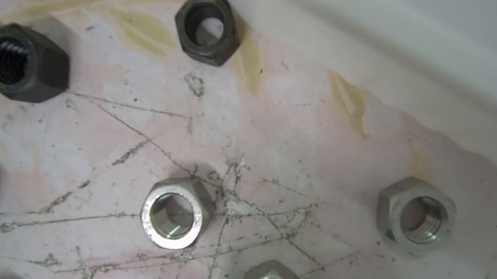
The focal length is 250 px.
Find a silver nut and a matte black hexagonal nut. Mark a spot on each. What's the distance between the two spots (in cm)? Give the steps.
Silver nut: pixel (178, 207), depth ≈ 10.6 cm
Matte black hexagonal nut: pixel (22, 61), depth ≈ 10.1 cm
Gap across the image ≈ 8.2 cm
Depth gap = 10.6 - 10.1 = 0.5 cm
Distance = √(gap across the image² + depth gap²) = √(8.2² + 0.5²) = 8.2 cm
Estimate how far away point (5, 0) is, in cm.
10.4
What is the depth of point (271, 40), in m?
0.101
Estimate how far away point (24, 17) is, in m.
0.104
